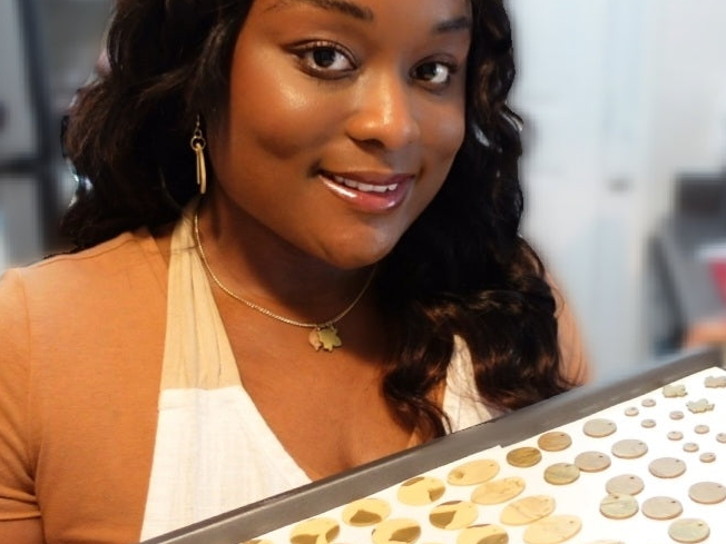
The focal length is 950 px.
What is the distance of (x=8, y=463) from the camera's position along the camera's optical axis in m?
0.63

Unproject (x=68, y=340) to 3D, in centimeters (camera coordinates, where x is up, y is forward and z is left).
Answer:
(-5, 65, 20)

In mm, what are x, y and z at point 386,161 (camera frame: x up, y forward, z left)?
(70, 597, -15)

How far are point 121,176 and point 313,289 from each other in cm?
17

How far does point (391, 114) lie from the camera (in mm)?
582

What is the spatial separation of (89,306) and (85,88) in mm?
186

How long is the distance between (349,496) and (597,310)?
1.45 metres

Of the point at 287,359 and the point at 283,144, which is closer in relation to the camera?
the point at 283,144

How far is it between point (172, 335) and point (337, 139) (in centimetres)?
19

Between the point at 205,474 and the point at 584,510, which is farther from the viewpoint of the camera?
the point at 205,474

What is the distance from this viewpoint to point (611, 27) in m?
1.71

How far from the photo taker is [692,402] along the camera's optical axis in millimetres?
572

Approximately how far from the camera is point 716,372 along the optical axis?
609 mm

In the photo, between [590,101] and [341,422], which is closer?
[341,422]

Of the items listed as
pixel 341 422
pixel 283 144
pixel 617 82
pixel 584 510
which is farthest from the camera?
pixel 617 82

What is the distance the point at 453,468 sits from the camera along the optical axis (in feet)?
1.74

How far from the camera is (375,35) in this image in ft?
1.90

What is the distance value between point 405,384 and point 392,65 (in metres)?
0.26

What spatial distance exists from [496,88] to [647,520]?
0.38 metres

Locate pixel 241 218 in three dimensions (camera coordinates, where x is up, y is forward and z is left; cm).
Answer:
(4, 71, 9)

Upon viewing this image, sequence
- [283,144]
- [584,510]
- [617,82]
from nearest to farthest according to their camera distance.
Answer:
[584,510]
[283,144]
[617,82]

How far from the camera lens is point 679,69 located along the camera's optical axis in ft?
5.58

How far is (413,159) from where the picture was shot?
0.62 m
